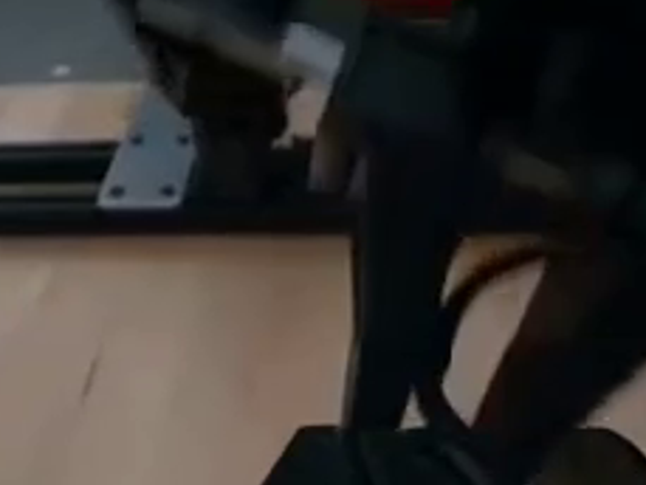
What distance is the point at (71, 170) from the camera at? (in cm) 57.3 cm
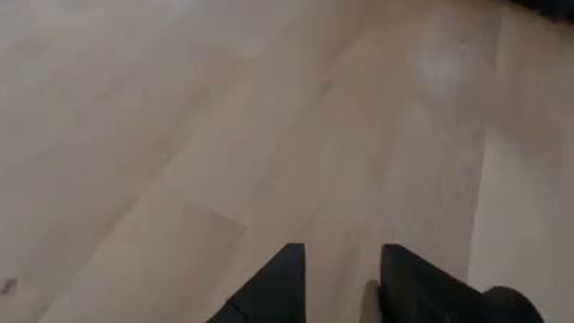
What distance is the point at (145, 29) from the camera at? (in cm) 25.7 cm
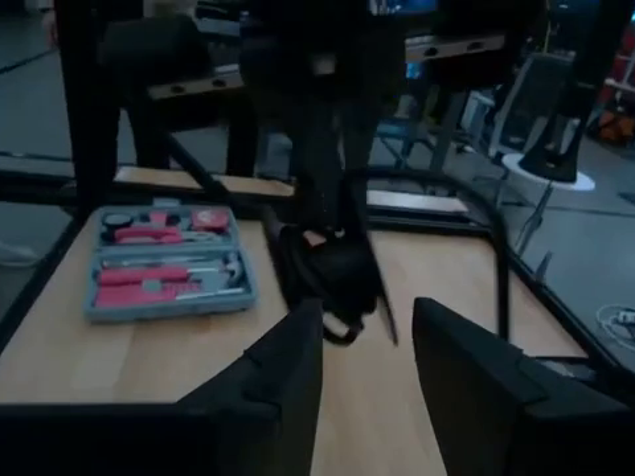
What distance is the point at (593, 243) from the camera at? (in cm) 293.8 cm
